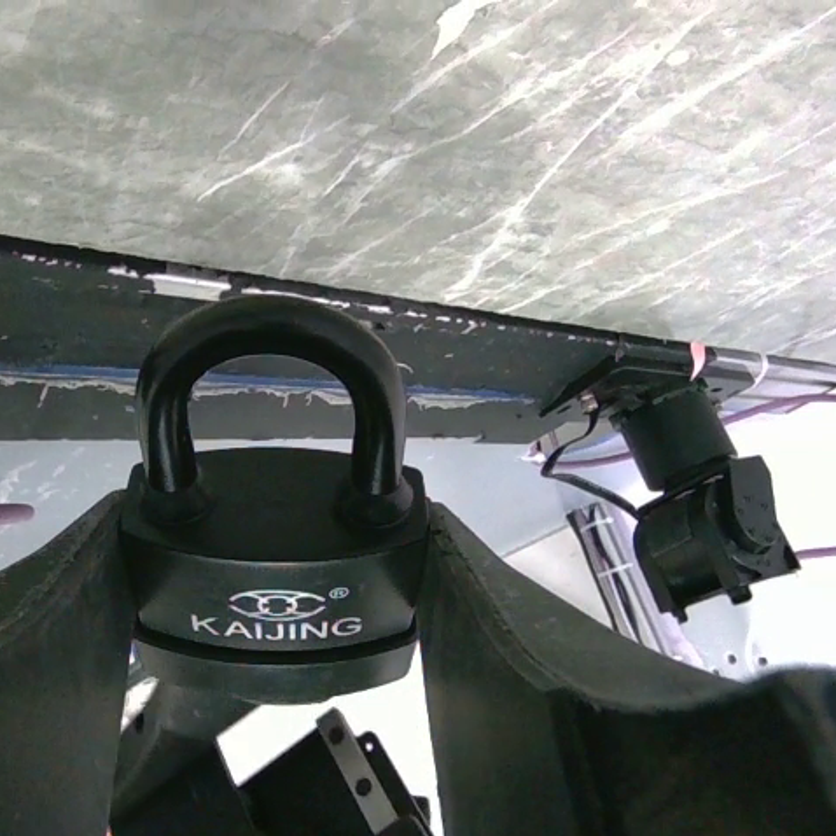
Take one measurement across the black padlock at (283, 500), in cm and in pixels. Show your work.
Actual size ≈ 5.4 cm
Opposite edges: (125, 500), (425, 500)
Size in pixels = 425 − 125 = 300 px
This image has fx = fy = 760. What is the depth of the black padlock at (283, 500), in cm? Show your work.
Depth = focal length × actual size ÷ size in pixels = 760 × 5.4 ÷ 300 = 13.7 cm
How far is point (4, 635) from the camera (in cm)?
8.0
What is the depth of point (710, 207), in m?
0.335
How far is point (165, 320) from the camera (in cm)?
29.1
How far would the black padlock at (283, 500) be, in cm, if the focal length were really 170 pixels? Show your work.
Depth = focal length × actual size ÷ size in pixels = 170 × 5.4 ÷ 300 = 3.1 cm
